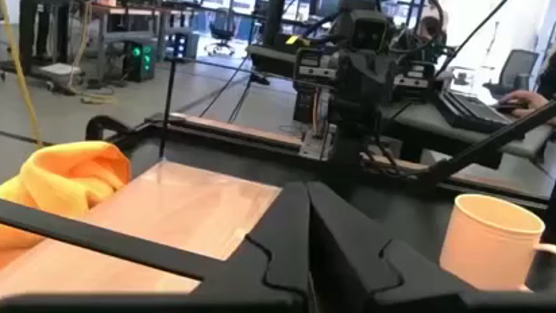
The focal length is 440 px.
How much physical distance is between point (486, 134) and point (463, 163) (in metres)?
0.25

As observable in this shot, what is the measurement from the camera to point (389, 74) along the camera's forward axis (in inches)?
22.98

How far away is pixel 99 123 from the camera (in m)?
0.68

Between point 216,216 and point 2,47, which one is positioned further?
point 2,47

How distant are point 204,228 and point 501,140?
1.639 feet

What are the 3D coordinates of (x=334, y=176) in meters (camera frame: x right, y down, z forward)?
(0.085, 0.029, 0.674)

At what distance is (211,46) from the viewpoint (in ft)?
15.46

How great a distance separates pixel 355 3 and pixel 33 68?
3708 mm

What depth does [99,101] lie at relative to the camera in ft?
10.90

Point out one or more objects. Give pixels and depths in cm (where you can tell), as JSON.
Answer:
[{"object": "orange-yellow cloth", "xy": [35, 200]}, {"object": "light-wood shelf", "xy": [170, 235]}, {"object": "orange-yellow handled mug", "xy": [493, 239], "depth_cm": 40.4}]

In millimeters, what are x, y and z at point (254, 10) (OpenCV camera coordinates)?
(-253, -1558, 4558)

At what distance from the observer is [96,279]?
0.31 meters

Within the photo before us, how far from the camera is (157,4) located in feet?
14.07

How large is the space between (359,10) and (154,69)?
13.174 ft

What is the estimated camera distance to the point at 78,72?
363.7 cm

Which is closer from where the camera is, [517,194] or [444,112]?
[517,194]

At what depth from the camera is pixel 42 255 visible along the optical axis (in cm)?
31.7

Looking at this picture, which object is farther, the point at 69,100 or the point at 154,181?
the point at 69,100
